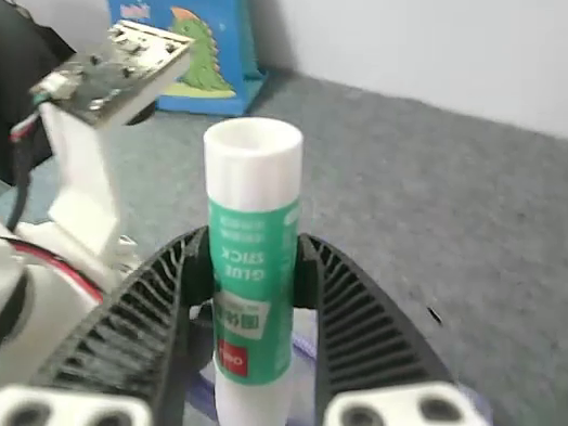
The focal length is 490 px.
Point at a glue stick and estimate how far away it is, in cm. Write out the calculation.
Pixel: (252, 253)
Opposite edges: (213, 271), (294, 271)
Size in the image = 294 - 213 = 81 px
Real size: about 2.0 cm
Distance from the camera = focal length * real size / size in the image = 490 * 2.0 / 81 = 12.1 cm
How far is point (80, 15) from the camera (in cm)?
87.7
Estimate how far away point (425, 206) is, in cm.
45.3
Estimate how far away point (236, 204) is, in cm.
10.8
